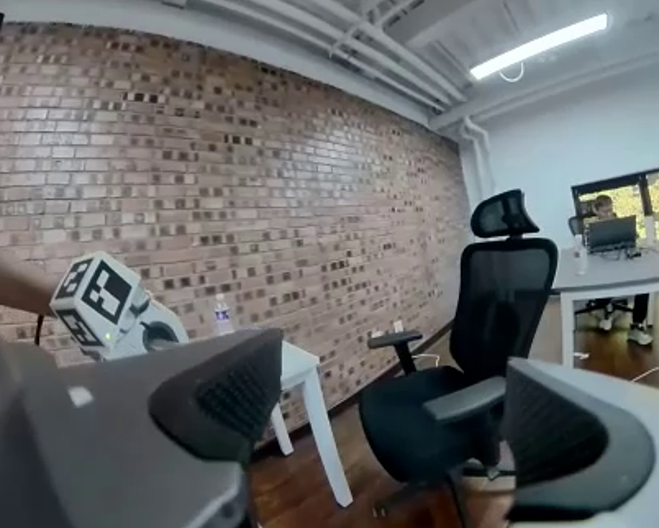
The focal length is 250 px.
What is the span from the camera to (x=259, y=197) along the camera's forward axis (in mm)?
1355

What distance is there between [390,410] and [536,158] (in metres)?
3.141

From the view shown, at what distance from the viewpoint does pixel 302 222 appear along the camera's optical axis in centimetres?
151.2

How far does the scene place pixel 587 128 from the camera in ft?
5.055

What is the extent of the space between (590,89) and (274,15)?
3343 mm

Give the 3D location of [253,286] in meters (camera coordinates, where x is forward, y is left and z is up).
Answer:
(1.335, 0.400, -0.120)

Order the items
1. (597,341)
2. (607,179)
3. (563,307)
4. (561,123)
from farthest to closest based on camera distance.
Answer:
1. (561,123)
2. (607,179)
3. (597,341)
4. (563,307)

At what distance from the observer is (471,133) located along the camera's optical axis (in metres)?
2.422

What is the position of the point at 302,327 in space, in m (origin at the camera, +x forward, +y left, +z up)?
(1.489, 0.162, -0.369)

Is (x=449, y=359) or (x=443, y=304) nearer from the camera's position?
(x=449, y=359)

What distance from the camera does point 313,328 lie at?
5.039 ft

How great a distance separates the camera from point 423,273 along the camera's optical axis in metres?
2.227

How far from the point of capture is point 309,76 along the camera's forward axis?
4.945 feet

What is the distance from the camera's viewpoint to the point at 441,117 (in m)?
2.337

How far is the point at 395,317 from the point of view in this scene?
196.4 centimetres

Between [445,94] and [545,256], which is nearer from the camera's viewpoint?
[545,256]

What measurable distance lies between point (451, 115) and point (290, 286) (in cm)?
251.6

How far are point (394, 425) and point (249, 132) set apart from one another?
153.8cm

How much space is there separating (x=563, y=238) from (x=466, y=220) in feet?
4.155

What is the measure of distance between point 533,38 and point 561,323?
2497mm

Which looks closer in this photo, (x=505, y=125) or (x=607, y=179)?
(x=607, y=179)

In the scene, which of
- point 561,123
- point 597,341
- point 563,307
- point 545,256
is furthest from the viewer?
point 561,123

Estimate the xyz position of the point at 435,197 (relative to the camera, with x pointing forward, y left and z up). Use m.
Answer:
(2.446, -1.140, 0.709)
